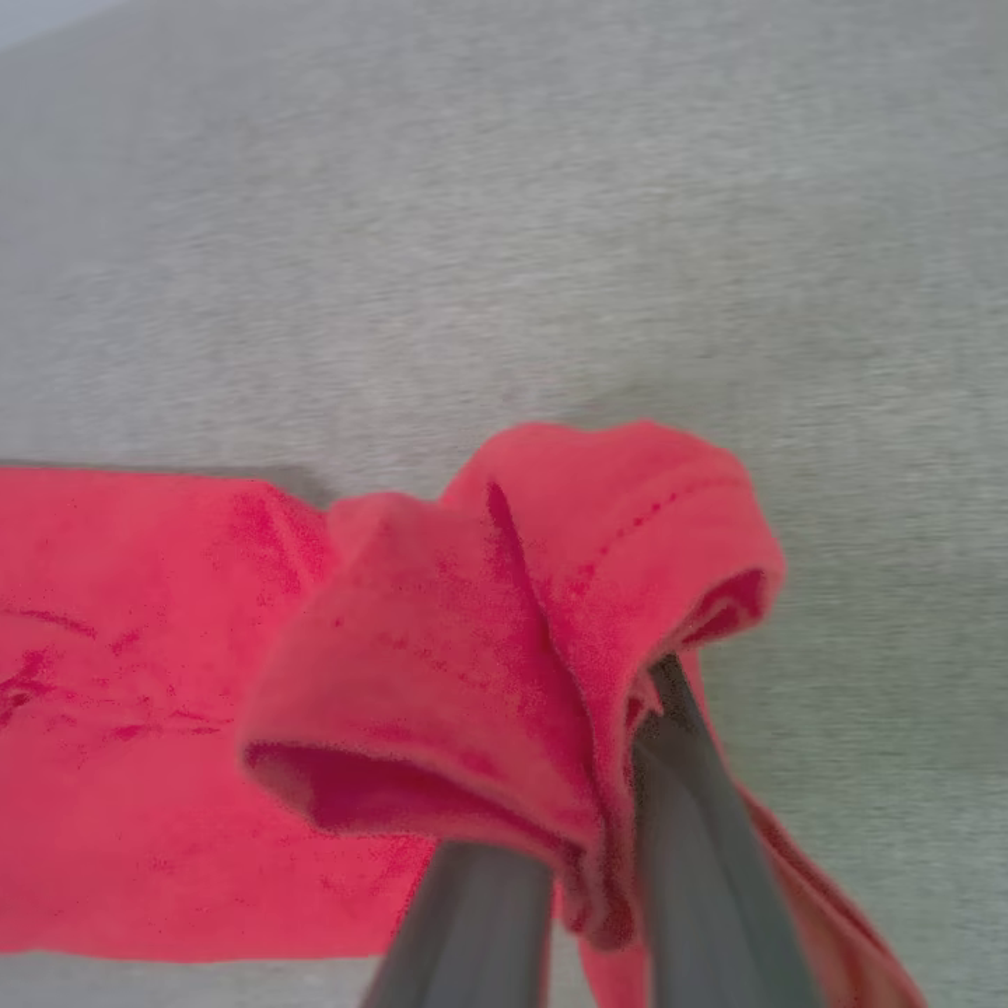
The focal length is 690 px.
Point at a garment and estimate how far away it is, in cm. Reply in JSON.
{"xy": [104, 634], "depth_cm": 19.3}
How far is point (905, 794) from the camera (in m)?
0.159
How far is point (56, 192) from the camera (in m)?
0.249
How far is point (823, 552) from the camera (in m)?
0.170
